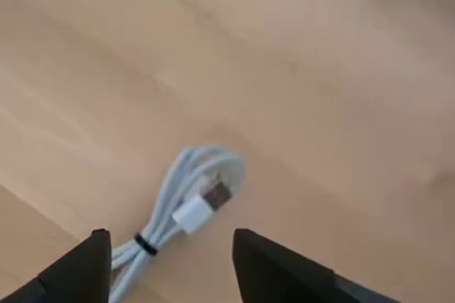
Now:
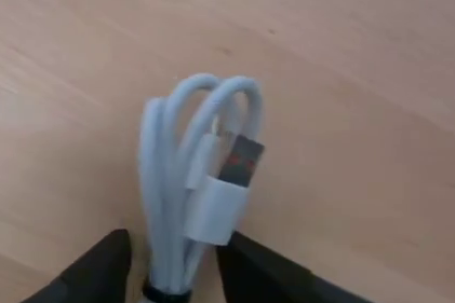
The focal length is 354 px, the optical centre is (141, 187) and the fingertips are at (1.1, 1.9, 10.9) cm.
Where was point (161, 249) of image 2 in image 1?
[156, 218]
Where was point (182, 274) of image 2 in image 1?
[159, 236]
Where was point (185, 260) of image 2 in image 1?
[164, 230]
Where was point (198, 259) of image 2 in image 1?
[171, 234]
